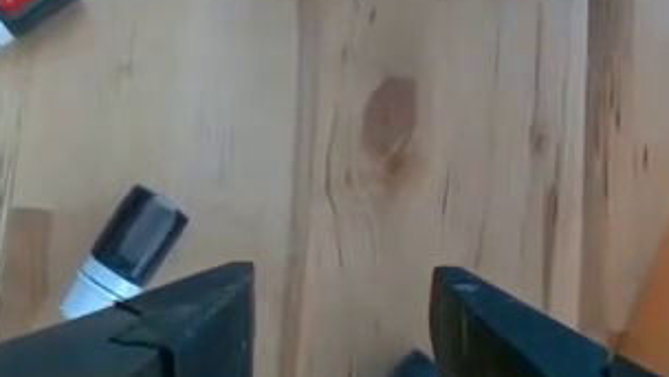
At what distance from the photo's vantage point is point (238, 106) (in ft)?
0.699

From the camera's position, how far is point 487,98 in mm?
229

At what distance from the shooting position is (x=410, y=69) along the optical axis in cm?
22.5

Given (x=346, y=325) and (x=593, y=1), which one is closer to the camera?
(x=346, y=325)

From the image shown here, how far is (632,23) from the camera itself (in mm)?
242

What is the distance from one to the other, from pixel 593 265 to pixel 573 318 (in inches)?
0.70

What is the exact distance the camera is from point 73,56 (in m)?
0.205

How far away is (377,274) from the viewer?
0.709 ft

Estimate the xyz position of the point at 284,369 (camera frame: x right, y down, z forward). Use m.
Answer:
(-0.015, 0.052, 0.208)

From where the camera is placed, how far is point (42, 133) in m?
0.201

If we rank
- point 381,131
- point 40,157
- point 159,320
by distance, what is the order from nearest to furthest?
1. point 159,320
2. point 40,157
3. point 381,131

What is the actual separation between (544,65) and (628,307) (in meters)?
0.081

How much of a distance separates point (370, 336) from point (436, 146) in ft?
0.201

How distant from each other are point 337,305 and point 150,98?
0.083 meters

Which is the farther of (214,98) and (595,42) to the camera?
(595,42)

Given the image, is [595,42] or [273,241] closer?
[273,241]

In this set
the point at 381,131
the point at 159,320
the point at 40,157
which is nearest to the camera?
the point at 159,320

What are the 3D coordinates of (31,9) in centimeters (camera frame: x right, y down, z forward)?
(-8.5, -5.0, 19.2)

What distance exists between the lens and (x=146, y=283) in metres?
0.195

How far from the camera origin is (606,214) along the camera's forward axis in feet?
0.764

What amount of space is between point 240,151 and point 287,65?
30 millimetres

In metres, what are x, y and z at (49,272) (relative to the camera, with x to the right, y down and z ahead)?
(-0.081, 0.024, 0.197)

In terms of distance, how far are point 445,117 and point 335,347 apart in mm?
78
